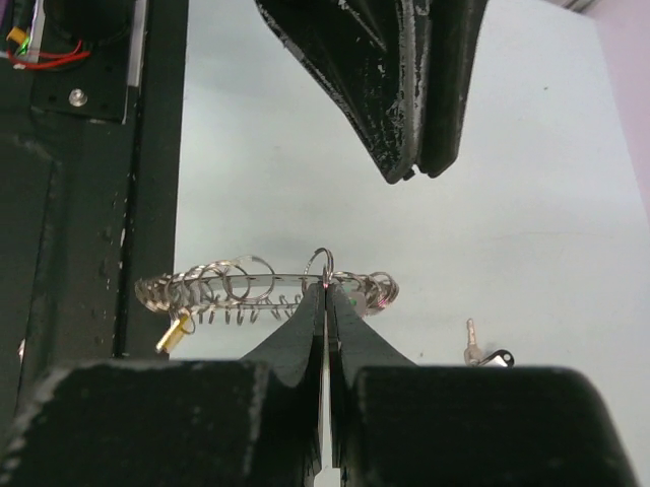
**Question:** Please report the distance between the lens and the surface at (x=86, y=342).
**Answer:** 31.3 cm

**Question:** Please report the distance between the lens and the surface at (x=50, y=184).
**Answer:** 33.1 cm

**Question:** Please report the distance between the lens and the surface at (x=127, y=166).
**Answer:** 35.7 cm

**Question:** Please report the distance between the lens and the surface at (x=254, y=139).
**Answer:** 41.2 cm

**Question:** Please report the distance between the lens and the surface at (x=69, y=260).
**Answer:** 32.2 cm

**Question:** Please report the distance between the lens and the surface at (x=192, y=188).
**Answer:** 37.6 cm

**Question:** At what distance from the camera does the surface at (x=332, y=310) appear?
**Answer:** 11.3 cm

